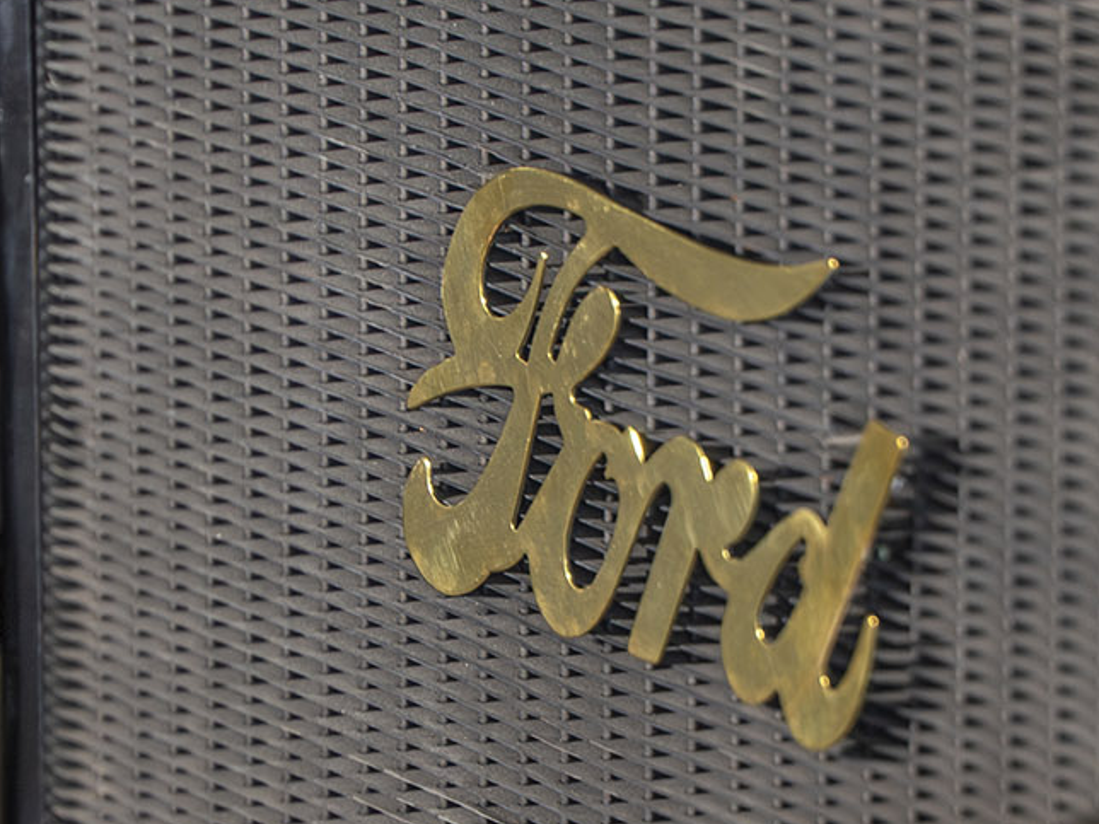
<question>depth of point (1026, 374)</question>
<answer>about 36 in</answer>
<question>From the camera, how far is the brass-colored metal badge?</question>
<answer>about 38 in</answer>
<question>What distance is point (268, 171) from the camera at?</question>
<answer>about 43 in</answer>
<question>As seen in the photo, which lies farther from the camera: point (961, 169) or point (180, 666)?</question>
<answer>point (180, 666)</answer>
